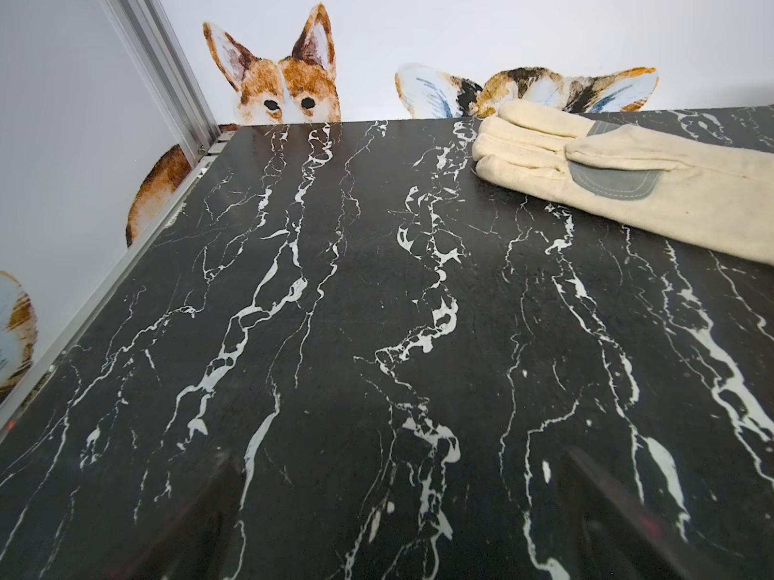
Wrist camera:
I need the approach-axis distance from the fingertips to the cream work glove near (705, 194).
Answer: approximately 0.188 m
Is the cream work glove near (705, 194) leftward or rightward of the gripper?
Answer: right
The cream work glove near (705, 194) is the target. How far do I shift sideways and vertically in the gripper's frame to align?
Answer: right 0.232 m, up 0.033 m
